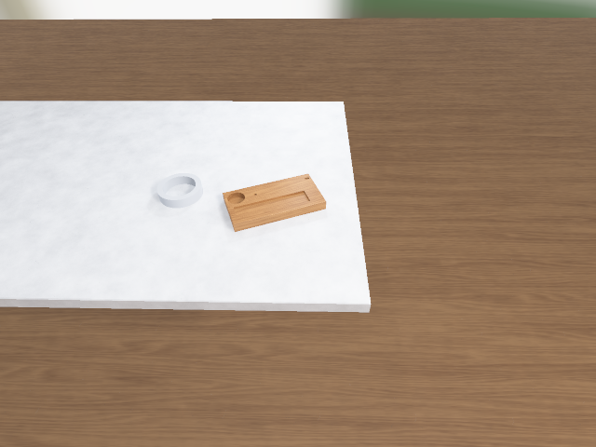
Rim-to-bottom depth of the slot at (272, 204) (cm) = 0.6
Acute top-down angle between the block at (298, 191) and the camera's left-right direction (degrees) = 20
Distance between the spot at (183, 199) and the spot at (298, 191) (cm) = 26.0
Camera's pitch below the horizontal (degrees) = 44
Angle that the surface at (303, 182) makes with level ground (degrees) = 1
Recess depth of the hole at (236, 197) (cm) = 1.5
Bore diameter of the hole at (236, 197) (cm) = 4.0
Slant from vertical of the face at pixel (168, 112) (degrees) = 90
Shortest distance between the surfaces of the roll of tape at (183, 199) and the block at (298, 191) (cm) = 5.7
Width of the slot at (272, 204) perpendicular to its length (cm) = 3.9
